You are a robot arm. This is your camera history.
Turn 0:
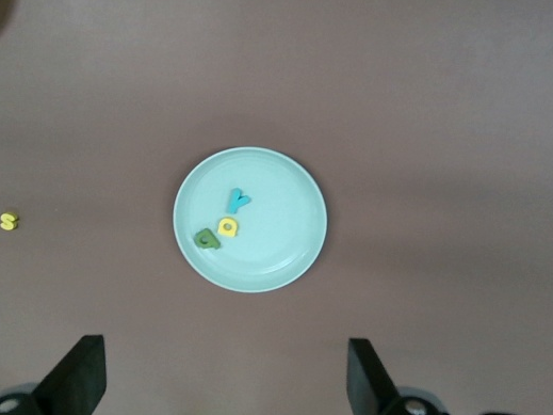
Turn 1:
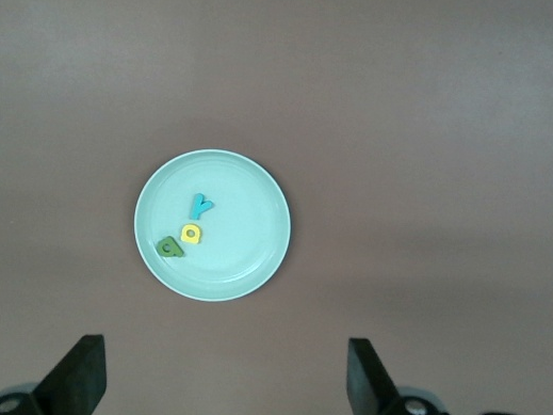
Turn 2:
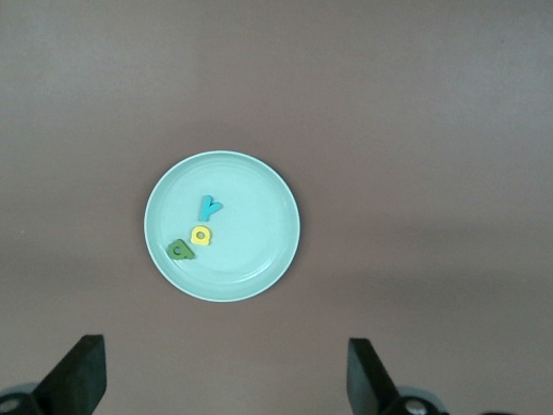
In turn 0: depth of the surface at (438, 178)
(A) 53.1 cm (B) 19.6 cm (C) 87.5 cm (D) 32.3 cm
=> A
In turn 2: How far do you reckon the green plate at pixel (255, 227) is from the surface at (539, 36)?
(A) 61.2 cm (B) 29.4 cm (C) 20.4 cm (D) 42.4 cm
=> D
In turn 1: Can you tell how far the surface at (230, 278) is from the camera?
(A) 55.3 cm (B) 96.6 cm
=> A
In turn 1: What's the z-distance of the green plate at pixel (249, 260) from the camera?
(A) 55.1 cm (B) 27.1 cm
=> A
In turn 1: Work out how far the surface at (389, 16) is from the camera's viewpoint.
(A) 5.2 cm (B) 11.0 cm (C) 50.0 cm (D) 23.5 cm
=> C
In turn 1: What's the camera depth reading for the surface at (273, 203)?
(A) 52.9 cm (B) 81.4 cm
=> A
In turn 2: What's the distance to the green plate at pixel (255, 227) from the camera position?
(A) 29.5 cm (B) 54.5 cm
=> B
